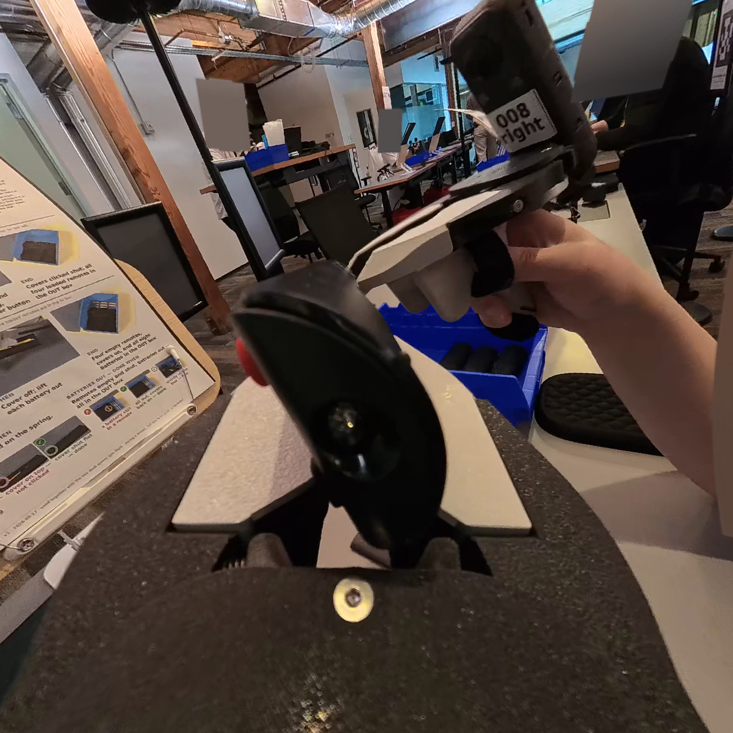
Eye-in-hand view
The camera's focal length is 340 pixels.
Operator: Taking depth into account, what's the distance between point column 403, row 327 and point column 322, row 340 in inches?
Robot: Roughly 24.7 inches.
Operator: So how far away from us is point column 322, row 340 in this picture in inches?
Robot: Looks like 2.4 inches.
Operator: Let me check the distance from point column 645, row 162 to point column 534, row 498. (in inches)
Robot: That's roughly 82.2 inches.
